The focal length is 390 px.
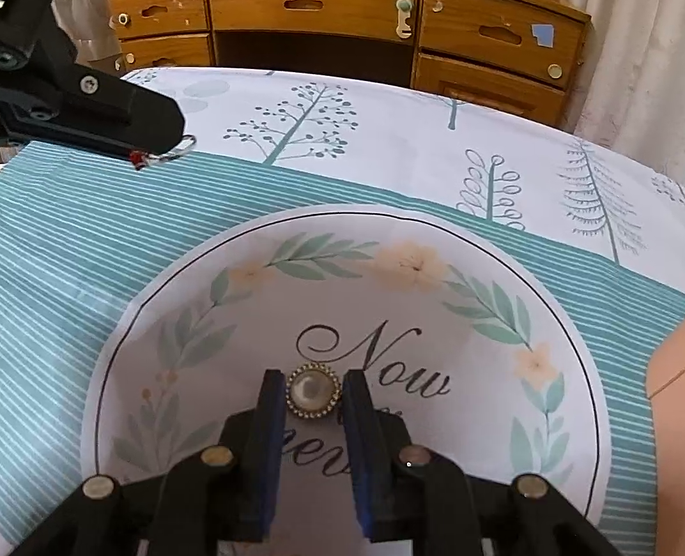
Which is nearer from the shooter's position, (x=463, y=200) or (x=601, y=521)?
(x=601, y=521)

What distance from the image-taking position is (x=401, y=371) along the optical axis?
13.9 centimetres

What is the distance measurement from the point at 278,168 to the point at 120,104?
0.135m

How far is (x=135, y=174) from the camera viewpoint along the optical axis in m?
0.214

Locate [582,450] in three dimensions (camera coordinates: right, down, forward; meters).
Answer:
(0.092, 0.065, 0.117)

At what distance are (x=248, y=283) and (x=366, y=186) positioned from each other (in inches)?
3.38

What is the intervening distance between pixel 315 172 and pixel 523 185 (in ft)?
0.417

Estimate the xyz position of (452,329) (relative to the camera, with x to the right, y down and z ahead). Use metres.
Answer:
(0.044, 0.021, 0.152)

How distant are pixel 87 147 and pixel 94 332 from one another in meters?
0.084

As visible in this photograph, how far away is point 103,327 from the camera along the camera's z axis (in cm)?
14.4

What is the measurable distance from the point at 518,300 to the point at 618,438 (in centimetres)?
7.7

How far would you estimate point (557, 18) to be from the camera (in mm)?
552

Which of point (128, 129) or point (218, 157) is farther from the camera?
point (218, 157)

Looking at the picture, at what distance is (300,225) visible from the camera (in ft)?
0.611

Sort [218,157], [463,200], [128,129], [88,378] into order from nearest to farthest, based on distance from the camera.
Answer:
1. [128,129]
2. [88,378]
3. [463,200]
4. [218,157]

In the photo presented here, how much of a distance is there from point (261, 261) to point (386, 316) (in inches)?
2.37

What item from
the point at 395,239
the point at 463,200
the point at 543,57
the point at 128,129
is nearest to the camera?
the point at 128,129

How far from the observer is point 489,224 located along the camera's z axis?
7.58 inches

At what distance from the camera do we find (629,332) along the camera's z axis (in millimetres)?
152

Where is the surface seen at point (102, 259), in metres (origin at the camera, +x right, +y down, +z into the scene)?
(-0.119, -0.009, 0.169)

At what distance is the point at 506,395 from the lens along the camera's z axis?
5.24 inches

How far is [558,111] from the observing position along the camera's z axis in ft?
2.285

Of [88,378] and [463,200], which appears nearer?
[88,378]
